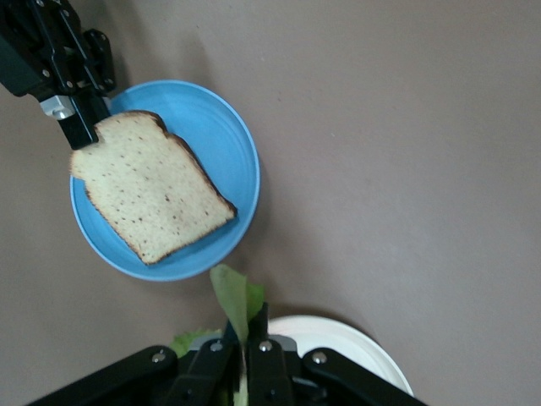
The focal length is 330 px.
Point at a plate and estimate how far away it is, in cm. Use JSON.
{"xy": [194, 113], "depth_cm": 33.7}
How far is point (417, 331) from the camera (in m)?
0.308
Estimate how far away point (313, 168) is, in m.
0.329
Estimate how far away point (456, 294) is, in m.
0.306
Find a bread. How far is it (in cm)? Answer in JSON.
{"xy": [147, 183], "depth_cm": 30.5}
